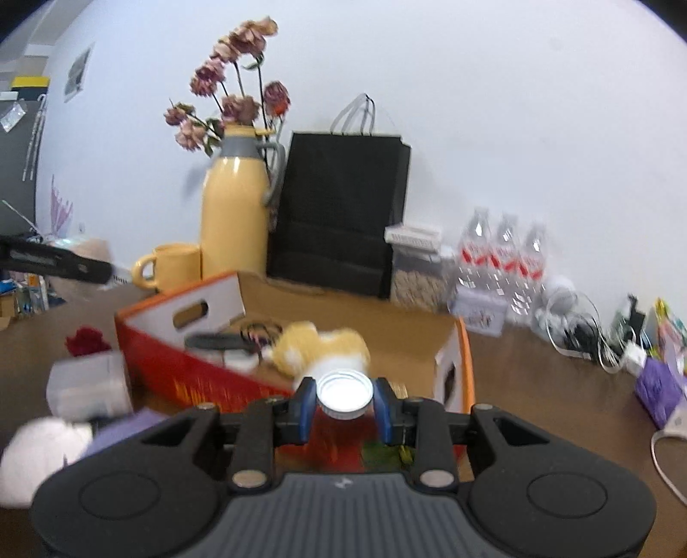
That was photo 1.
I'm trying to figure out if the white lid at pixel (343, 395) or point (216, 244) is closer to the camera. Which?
The white lid at pixel (343, 395).
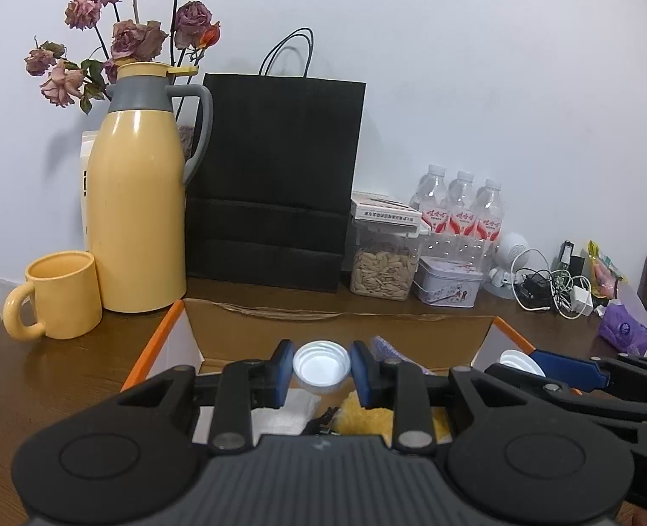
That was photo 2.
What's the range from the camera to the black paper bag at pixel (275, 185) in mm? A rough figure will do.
About 459 mm.
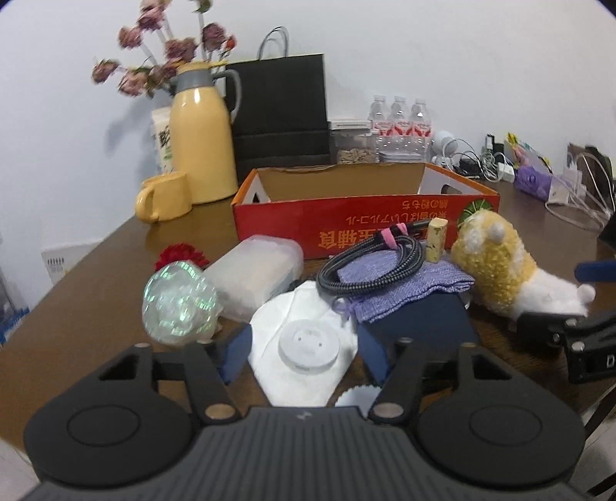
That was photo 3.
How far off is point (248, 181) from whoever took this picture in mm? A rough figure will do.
About 399 mm.
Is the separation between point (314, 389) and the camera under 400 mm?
Yes.
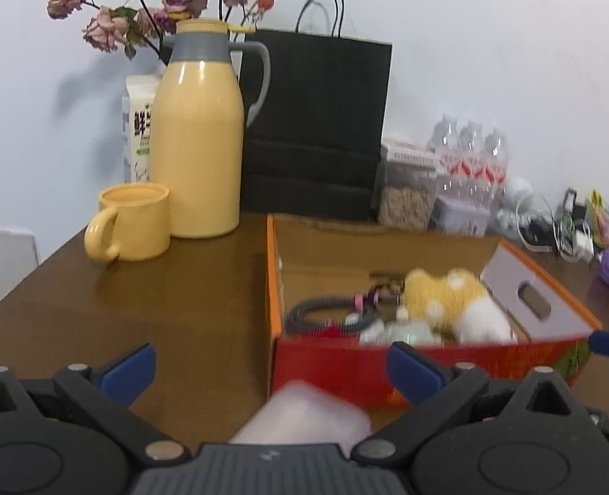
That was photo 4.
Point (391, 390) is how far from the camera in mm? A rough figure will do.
About 242 mm.
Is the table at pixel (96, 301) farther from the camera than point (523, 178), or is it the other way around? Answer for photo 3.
Point (523, 178).
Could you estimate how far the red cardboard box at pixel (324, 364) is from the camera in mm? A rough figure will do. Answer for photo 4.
About 223 mm.
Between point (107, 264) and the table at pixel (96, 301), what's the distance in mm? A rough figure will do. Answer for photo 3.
About 104 mm.
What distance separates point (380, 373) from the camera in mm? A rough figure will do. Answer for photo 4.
About 231 mm.
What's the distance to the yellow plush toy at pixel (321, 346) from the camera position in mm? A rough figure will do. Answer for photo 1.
About 307 mm.
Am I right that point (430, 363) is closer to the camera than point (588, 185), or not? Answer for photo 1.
Yes.
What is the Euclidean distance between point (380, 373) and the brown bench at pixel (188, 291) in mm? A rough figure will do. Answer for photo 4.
About 234 mm.
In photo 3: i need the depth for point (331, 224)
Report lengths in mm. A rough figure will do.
About 306 mm.
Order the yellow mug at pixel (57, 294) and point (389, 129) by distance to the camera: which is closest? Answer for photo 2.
The yellow mug at pixel (57, 294).
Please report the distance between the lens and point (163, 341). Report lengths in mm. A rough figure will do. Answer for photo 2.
About 208 mm.
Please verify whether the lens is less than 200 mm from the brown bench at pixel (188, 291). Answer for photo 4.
No.
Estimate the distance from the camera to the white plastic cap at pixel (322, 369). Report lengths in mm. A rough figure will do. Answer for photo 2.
About 141 mm.
